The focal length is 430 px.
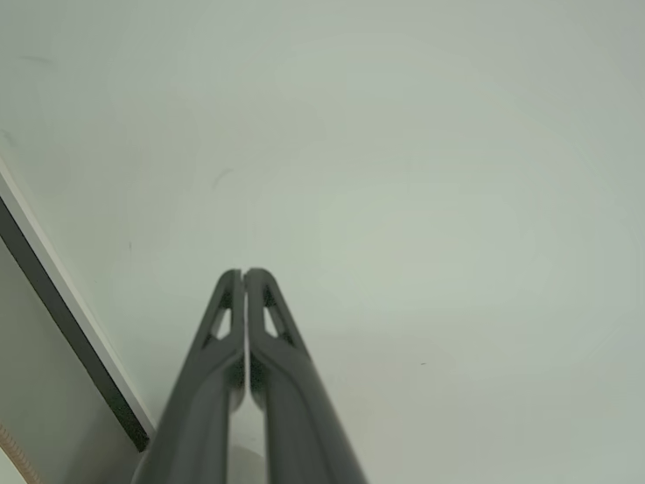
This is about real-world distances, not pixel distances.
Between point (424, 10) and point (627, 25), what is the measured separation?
0.222 metres

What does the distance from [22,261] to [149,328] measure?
0.238 m

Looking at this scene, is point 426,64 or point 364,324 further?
point 364,324

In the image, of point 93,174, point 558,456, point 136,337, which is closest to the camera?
point 93,174

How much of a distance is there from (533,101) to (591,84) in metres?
0.063

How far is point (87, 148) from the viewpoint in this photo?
1.765 ft

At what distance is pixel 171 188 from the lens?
0.577m

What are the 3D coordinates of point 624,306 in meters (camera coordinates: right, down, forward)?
(0.444, 0.097, 0.718)

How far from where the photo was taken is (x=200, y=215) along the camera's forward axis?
1.973 ft

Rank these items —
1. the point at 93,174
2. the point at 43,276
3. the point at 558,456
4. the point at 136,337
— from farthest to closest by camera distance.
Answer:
the point at 558,456 → the point at 136,337 → the point at 43,276 → the point at 93,174

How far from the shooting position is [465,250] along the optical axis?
2.160 feet

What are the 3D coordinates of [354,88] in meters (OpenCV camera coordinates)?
(0.036, -0.185, 0.534)

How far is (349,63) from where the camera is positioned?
1.705ft

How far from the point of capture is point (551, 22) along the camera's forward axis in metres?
0.519

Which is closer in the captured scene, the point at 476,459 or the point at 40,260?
the point at 40,260

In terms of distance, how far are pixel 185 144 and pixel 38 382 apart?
0.460 m

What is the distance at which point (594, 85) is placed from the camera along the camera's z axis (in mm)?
556

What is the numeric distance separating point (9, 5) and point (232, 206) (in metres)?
0.373

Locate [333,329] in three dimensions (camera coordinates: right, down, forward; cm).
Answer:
(1.6, 14.4, 71.9)

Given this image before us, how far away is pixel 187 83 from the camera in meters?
0.512

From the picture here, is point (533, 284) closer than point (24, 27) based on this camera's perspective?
No

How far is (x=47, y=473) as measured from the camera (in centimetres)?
59.1

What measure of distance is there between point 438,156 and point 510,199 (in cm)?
12.0
